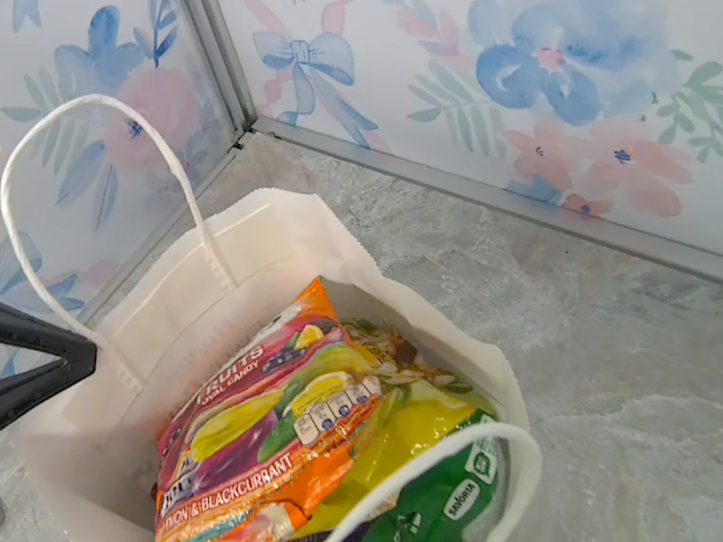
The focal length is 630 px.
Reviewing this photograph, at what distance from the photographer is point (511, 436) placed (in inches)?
11.60

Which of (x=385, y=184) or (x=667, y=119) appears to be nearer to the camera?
(x=667, y=119)

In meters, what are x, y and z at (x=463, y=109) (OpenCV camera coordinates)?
(0.091, -0.148, 0.653)

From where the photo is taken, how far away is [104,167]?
699 mm

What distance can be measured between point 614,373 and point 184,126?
1.763 feet

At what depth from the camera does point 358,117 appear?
74.4cm

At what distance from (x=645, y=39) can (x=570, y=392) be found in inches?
9.80

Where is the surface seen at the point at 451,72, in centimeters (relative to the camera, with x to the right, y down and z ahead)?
(7.7, -17.5, 62.9)

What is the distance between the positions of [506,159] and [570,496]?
302mm

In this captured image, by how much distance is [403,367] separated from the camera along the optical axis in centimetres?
33.6

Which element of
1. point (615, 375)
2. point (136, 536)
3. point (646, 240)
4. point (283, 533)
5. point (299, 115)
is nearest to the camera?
point (283, 533)

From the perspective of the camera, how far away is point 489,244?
2.106ft

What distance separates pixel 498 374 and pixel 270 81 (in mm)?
571

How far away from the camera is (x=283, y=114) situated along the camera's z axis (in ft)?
2.694

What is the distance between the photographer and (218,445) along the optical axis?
0.927 feet

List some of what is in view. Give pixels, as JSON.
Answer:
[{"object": "cord handles", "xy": [96, 102]}]

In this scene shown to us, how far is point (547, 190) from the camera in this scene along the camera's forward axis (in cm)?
66.8

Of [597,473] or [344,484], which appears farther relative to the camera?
[597,473]
